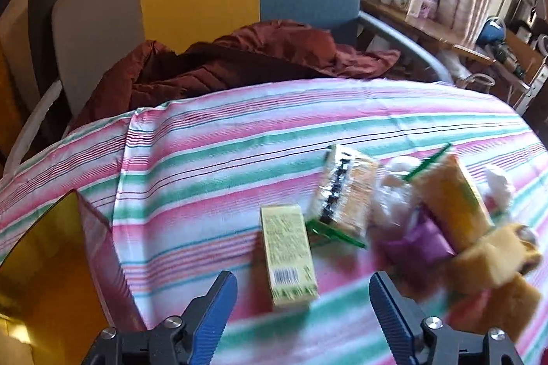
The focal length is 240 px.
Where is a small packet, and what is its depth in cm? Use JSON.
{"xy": [339, 211], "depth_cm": 19.3}
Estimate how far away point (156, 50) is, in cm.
33.2
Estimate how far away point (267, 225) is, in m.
0.166
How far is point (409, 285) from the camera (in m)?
0.187
